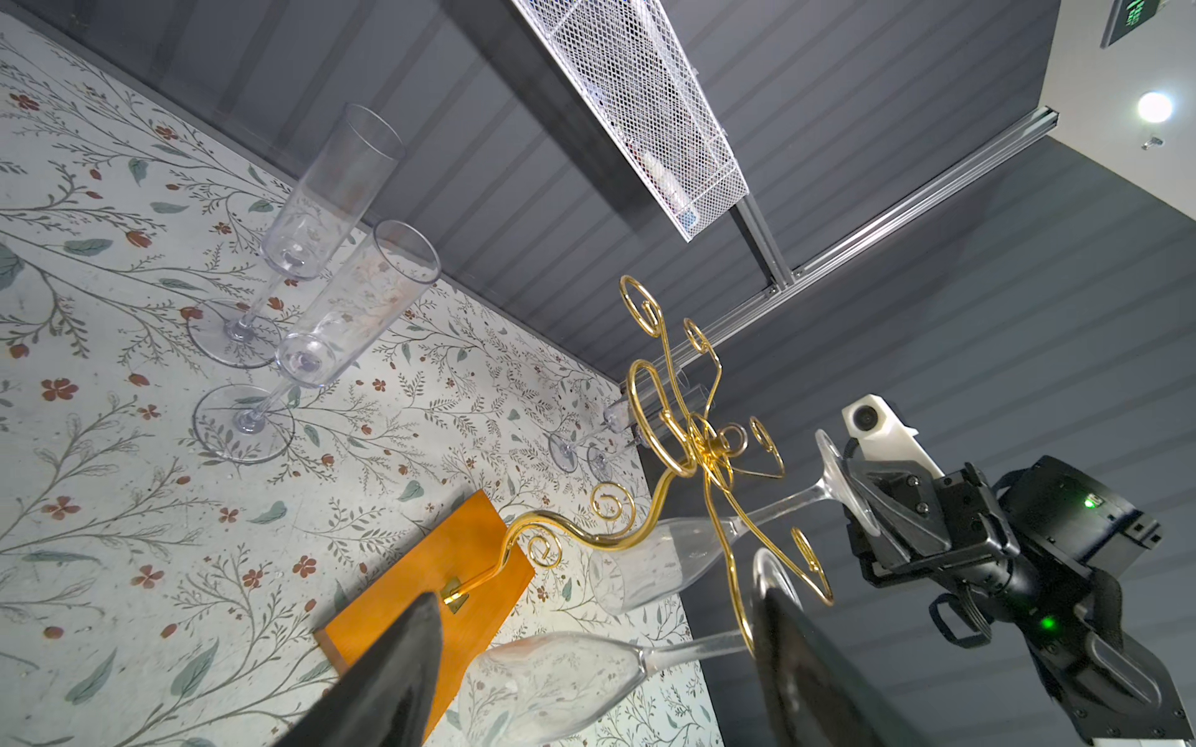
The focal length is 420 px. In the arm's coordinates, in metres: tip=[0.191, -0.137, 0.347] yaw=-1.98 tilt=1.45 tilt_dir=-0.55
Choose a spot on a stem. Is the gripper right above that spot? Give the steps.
Stem: pixel (674, 655)
Where the gripper would land: below the image
Gap right in the image: about 0.147 m
Gap up in the image: about 0.051 m
Image right, in the arm's axes = (cos(yaw), sin(yaw)) = (cos(-1.98), sin(-1.98)) = (-0.398, -0.917)
Image up, in the arm's axes = (-sin(yaw), cos(yaw)) = (0.917, -0.398)
Move = gap right * image right + gap up * image up = 0.147 * (-0.398, -0.917) + 0.051 * (0.917, -0.398) = (-0.012, -0.155) m
Goal = tip + move = (0.191, -0.137) + (-0.012, -0.155) = (0.179, -0.292) m
Length of the move = sqrt((-0.012)^2 + (-0.155)^2) = 0.155 m
Lined up (within 0.02 m)? 0.155 >= 0.02, so no
